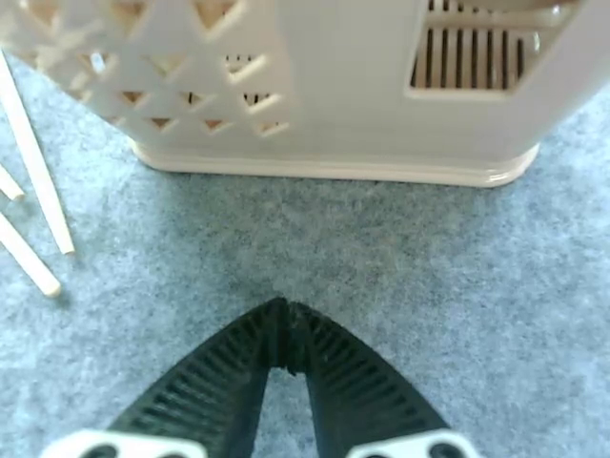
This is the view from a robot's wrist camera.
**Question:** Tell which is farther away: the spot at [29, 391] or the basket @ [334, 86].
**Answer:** spot at [29, 391]

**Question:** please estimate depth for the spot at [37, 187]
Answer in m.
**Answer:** 0.159

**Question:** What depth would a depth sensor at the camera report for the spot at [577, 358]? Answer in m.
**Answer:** 0.132

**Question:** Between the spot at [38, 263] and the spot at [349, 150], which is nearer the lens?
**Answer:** spot at [349, 150]

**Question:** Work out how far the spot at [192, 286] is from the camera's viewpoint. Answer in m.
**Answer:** 0.147

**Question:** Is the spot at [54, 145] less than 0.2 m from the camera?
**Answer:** yes

